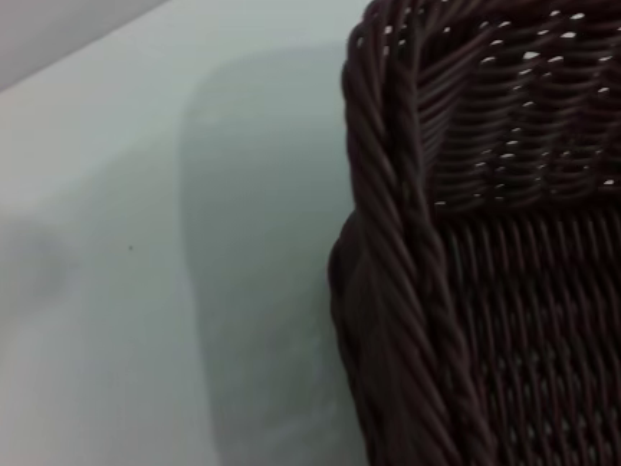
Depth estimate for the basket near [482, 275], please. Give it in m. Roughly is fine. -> Around 0.30 m.
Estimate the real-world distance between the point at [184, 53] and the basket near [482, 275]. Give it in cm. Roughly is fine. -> Around 13 cm.
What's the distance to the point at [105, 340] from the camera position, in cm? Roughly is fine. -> Around 26 cm.
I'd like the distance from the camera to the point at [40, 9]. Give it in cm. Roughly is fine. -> Around 25 cm.
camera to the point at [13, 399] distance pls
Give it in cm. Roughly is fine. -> Around 24 cm.
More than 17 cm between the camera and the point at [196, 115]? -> Yes.
